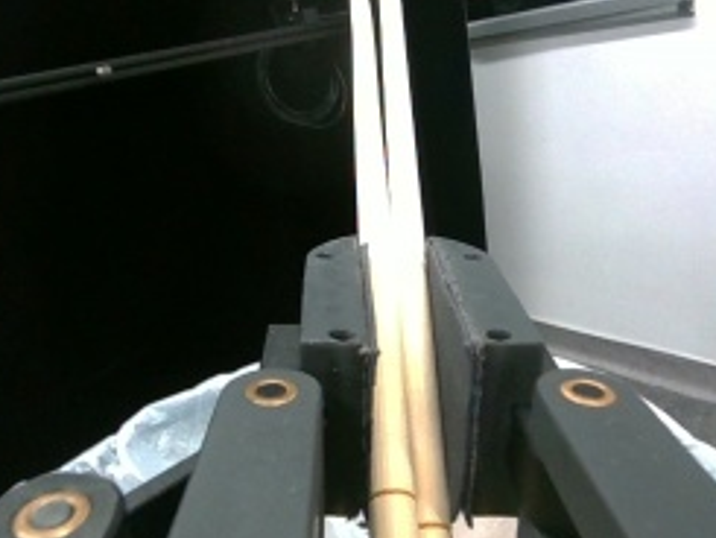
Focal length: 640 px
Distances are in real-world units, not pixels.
Measured point to point, the spot at (632,200) and the spot at (42,124) are 1.3 meters apart.
The spot at (115,290) sits 1.3 meters from the camera.
The distance between the lens and the spot at (132,74) is 1.2 meters.
